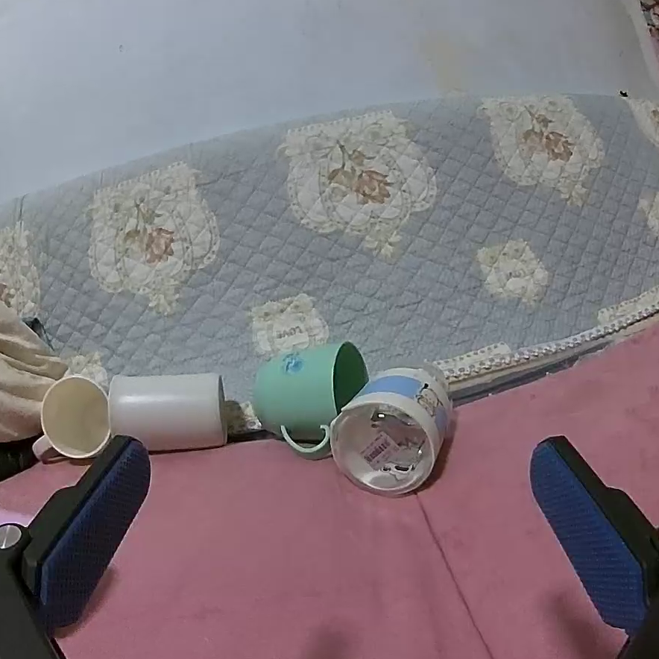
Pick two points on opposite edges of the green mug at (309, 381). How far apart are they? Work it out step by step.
Real size ≈ 9.1 cm
Edge pixels: (282, 435), (328, 345)
Size in the image = sqrt((328 - 282)^2 + (435 - 345)^2) = 101 px
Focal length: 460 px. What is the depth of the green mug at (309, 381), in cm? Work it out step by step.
Distance from the camera = focal length * real size / size in the image = 460 * 9.1 / 101 = 41.4 cm
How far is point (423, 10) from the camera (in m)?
0.644
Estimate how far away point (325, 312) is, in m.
0.547
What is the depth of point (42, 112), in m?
0.624
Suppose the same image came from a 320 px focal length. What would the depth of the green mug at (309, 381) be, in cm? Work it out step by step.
Distance from the camera = focal length * real size / size in the image = 320 * 9.1 / 101 = 28.8 cm
